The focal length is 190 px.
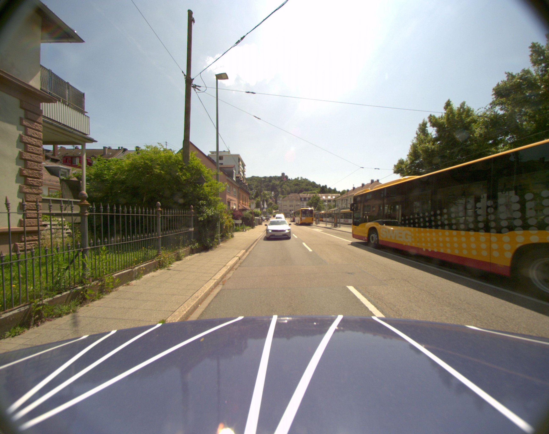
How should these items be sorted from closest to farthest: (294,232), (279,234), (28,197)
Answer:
(28,197) < (279,234) < (294,232)

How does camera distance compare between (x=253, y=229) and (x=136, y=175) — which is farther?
(x=253, y=229)

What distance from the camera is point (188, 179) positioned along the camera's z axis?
7.84m

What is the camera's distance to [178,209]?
7.90 metres

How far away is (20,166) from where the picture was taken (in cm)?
537

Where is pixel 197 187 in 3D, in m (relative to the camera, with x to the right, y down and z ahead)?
(-3.26, -1.31, 8.05)

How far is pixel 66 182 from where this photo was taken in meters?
8.22

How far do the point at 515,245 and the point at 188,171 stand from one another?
9.54 metres

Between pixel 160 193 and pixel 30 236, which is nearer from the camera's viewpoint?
pixel 30 236

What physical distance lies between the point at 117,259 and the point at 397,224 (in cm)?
1239

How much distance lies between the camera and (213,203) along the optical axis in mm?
8709

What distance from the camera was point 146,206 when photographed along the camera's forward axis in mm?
8513

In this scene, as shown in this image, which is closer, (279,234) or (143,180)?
(143,180)

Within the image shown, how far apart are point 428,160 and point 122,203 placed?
2534 cm

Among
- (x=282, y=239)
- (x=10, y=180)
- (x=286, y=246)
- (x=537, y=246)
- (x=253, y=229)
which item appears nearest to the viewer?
(x=537, y=246)

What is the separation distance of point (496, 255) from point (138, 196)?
11942mm

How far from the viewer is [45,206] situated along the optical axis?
6.66 metres

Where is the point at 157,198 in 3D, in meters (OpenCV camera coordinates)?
(-5.09, -0.90, 8.29)

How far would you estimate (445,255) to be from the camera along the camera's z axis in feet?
17.0

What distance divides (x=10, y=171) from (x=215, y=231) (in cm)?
608

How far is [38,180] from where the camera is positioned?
225 inches

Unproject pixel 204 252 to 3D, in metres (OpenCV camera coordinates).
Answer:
(-3.06, 1.43, 8.29)

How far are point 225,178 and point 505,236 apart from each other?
2859 centimetres
